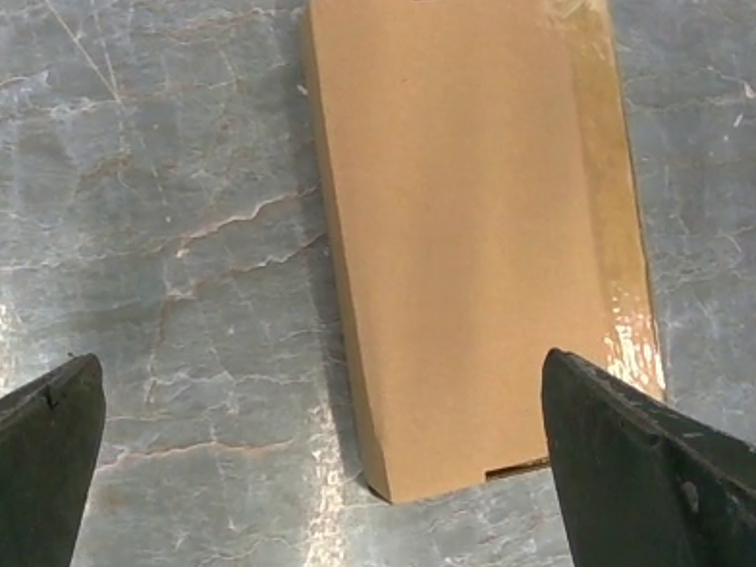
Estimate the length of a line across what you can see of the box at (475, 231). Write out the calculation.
Actual span ≈ 13.3 cm
Edges: (331, 252), (635, 208)
Apparent span = √((635 − 331)² + (252 − 208)²) = 307 px
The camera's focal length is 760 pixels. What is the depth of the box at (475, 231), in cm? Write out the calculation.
Depth = focal length × actual span ÷ apparent span = 760 × 13.3 ÷ 307 = 32.9 cm
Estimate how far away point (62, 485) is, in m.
0.12
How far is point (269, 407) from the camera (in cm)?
31.1
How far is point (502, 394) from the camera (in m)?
0.30
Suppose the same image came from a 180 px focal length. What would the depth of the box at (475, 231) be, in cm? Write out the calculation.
Depth = focal length × actual span ÷ apparent span = 180 × 13.3 ÷ 307 = 7.8 cm
